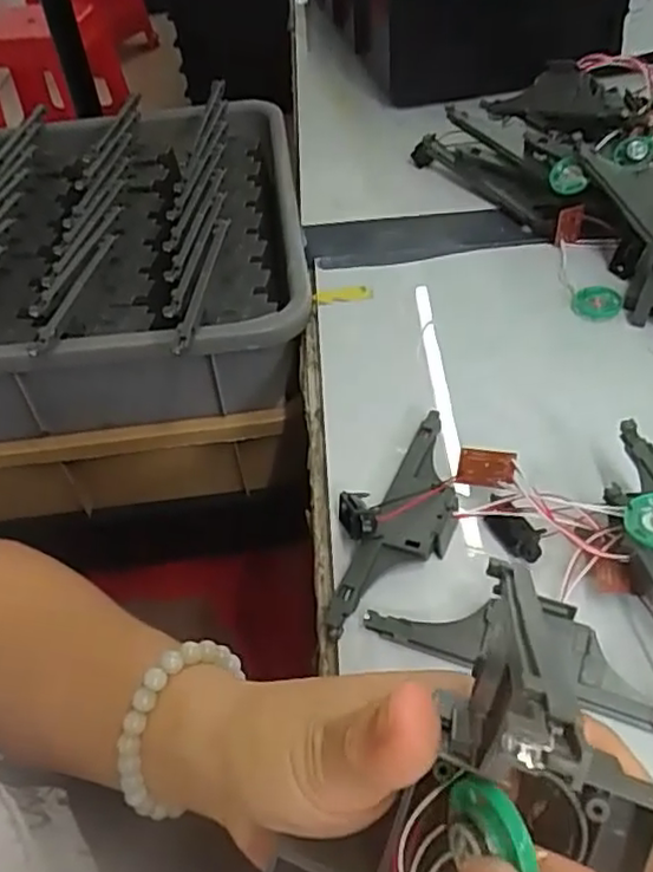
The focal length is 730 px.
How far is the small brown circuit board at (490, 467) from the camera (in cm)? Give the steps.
Opposite edges: (457, 464), (515, 471)
Actual size ≈ 2.9 cm
Size in pixels = √((515 - 457)² + (471 - 464)²) = 58 px
Depth = focal length · actual size / size in pixels = 730 · 2.9 / 58 = 36.5 cm
